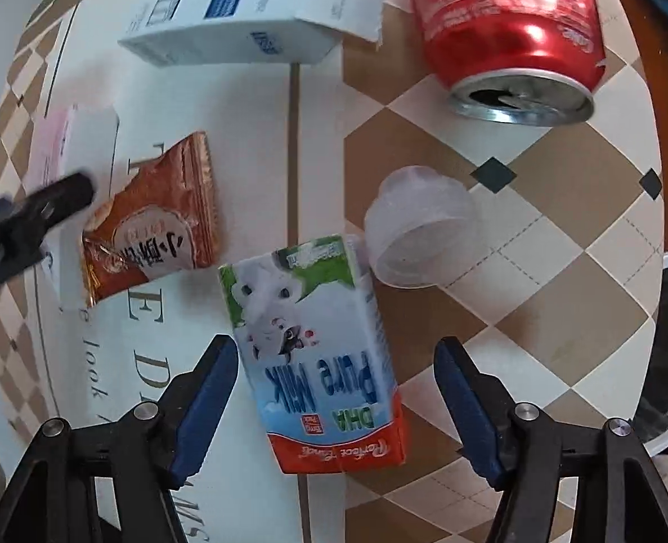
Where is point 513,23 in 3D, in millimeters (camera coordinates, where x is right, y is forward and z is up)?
(49, 67, 67)

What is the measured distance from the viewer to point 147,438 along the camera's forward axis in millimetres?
64

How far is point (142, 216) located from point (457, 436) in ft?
0.57

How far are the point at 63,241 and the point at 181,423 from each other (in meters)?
0.14

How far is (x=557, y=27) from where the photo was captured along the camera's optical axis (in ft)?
0.21

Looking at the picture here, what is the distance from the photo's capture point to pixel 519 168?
0.12 m

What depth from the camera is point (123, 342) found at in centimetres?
17.6

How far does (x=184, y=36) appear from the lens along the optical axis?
121 millimetres

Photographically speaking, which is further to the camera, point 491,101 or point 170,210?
point 170,210

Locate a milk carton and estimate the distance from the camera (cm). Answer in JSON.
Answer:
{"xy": [321, 352], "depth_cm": 10.7}

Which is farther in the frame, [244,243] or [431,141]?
[244,243]

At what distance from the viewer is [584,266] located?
11.7cm

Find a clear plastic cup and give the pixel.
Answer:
(422, 229)

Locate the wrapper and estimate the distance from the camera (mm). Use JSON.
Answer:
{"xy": [151, 235], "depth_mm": 140}

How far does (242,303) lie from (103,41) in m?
0.23

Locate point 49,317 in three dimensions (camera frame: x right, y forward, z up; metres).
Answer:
(-0.216, 0.198, -0.039)

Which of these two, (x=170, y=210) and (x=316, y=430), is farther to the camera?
(x=170, y=210)

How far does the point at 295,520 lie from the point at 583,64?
0.790 ft

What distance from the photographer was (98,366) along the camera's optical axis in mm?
186

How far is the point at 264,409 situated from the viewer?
0.11 metres
